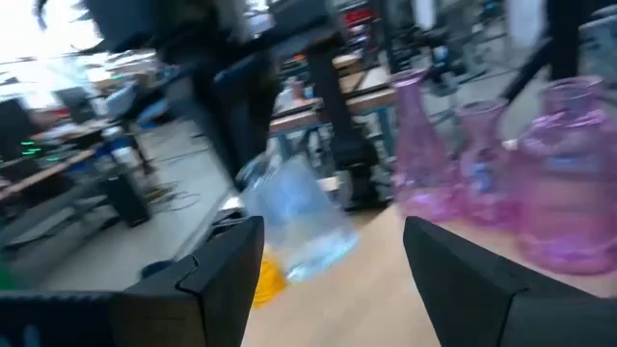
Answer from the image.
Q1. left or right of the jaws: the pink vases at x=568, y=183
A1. right

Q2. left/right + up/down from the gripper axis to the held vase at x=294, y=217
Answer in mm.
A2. 21 millimetres left / 40 millimetres down

